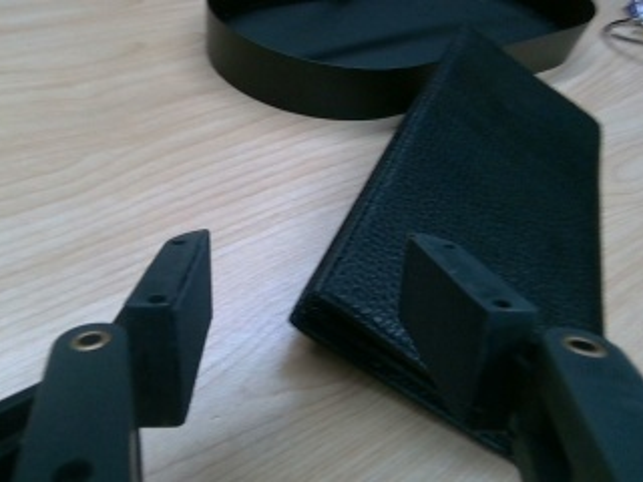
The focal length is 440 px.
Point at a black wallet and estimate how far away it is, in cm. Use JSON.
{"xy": [485, 177], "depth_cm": 17.5}
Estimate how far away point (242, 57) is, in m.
0.231
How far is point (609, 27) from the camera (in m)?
0.364
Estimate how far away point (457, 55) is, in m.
0.218
